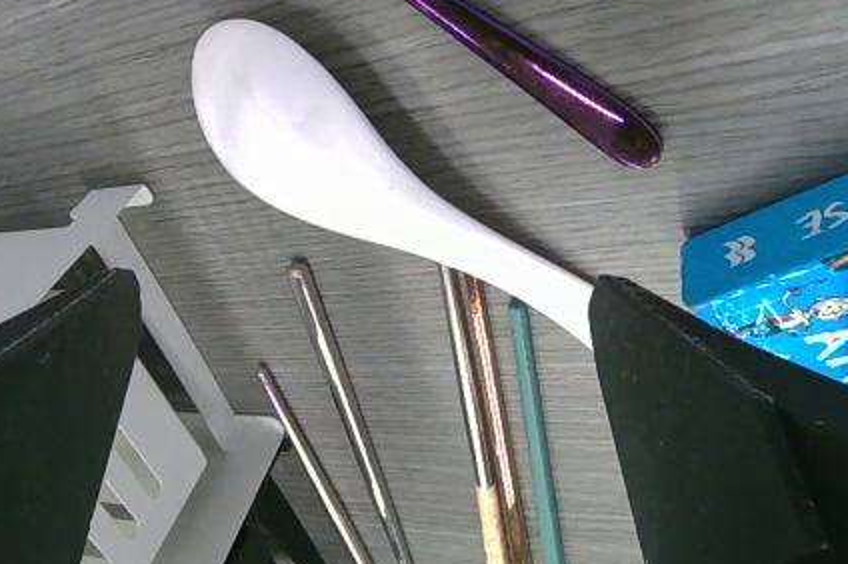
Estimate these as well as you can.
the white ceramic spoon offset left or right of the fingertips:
0.7 inches to the left
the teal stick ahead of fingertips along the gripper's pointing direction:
0.9 inches
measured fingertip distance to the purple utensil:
2.3 inches
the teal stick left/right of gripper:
Right
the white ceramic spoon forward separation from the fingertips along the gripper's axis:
1.5 inches
